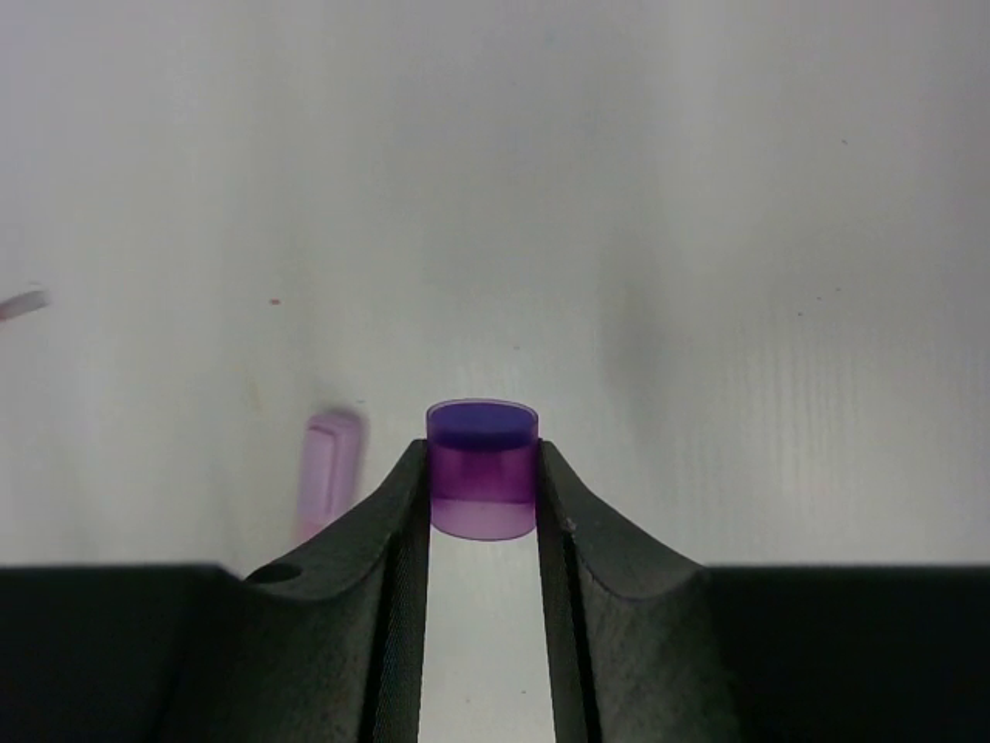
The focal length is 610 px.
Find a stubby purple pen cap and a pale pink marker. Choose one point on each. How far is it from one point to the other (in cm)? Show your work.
Stubby purple pen cap: at (483, 441), depth ≈ 13.4 cm
Pale pink marker: at (331, 441), depth ≈ 25.4 cm
Offset in the image plane ≈ 6.7 cm
Depth offset = 25.4 - 13.4 = 12.0 cm
Total distance = sqrt(offset in the image plane^2 + depth offset^2) = sqrt(6.7^2 + 12.0^2) = 13.7 cm
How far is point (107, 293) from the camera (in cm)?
30.3
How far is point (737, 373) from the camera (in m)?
0.216
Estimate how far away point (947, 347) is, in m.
0.195
